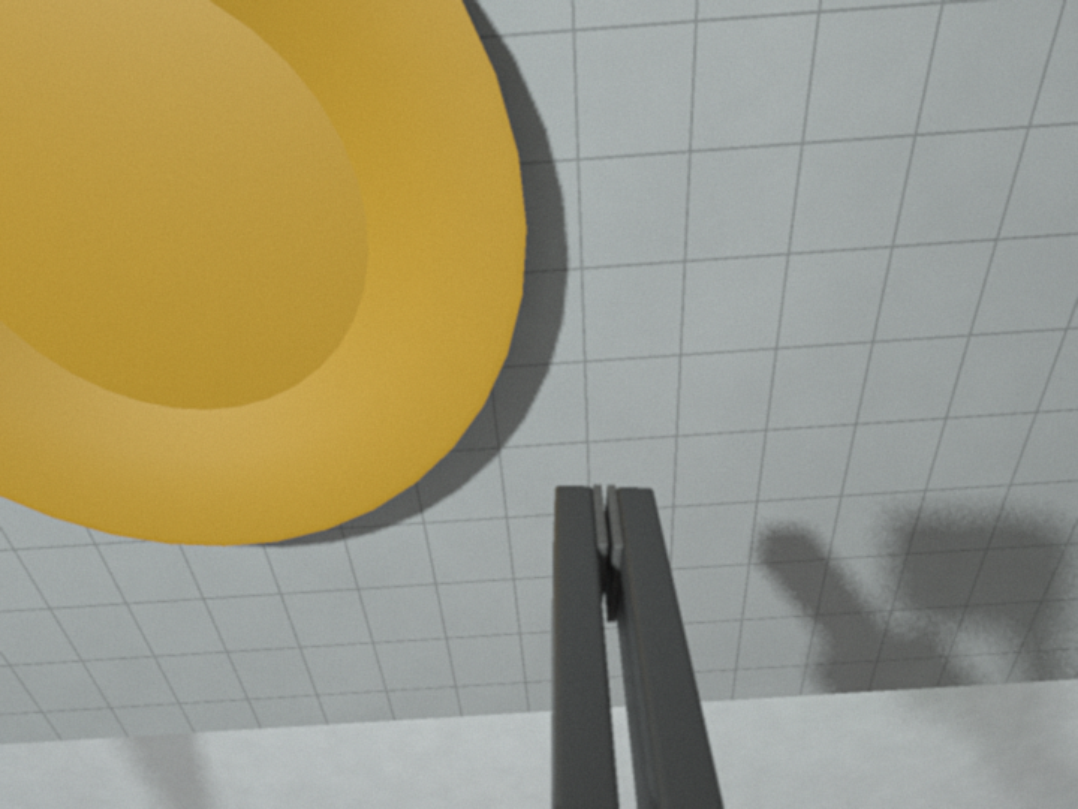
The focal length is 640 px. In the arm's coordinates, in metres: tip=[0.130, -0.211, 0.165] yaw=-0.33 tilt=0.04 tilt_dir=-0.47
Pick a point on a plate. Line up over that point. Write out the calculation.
Plate: at (246, 258)
Where the gripper would land: (564, 293)
Offset right in the image ≈ -0.099 m
Offset up in the image ≈ 0.012 m
Image right, in the arm's axes = (cos(yaw), sin(yaw)) = (cos(-0.33), sin(-0.33)) = (0.946, -0.324)
Image up, in the arm's axes = (-sin(yaw), cos(yaw)) = (0.324, 0.946)
Move = offset right × image right + offset up × image up = -0.099 × (0.946, -0.324) + 0.012 × (0.324, 0.946) = (-0.090, 0.043) m
New position = tip + move = (0.130, -0.211) + (-0.090, 0.043) = (0.040, -0.168) m
Distance to move = √((-0.090)² + 0.043²) = 0.100 m
Lined up to begin with (within 0.02 m)? 0.100 ≥ 0.02, so no
